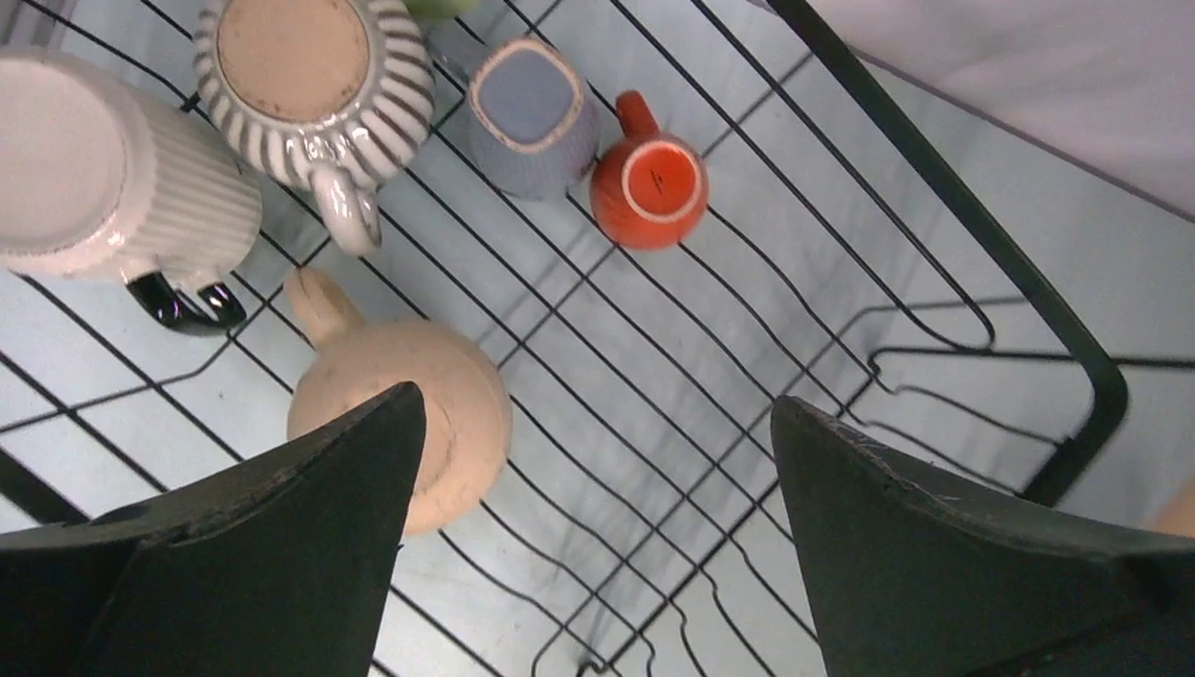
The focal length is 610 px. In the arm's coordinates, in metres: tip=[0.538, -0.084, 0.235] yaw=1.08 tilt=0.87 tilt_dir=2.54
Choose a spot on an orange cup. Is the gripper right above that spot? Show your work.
Orange cup: at (648, 186)
Spot straight below the gripper: (553, 363)
Gap right in the image ≈ 0.043 m
Gap up in the image ≈ 0.089 m
Image right, in the arm's axes = (cos(yaw), sin(yaw)) = (cos(1.08), sin(1.08)) = (0.471, 0.882)
Image up, in the arm's axes = (-sin(yaw), cos(yaw)) = (-0.882, 0.471)
Move = gap right × image right + gap up × image up = 0.043 × (0.471, 0.882) + 0.089 × (-0.882, 0.471) = (-0.058, 0.080) m
Goal = tip + move = (0.538, -0.084) + (-0.058, 0.080) = (0.480, -0.004) m
Length of the move = √((-0.058)² + 0.080²) = 0.099 m
Lined up (within 0.02 m)? 0.099 ≥ 0.02, so no
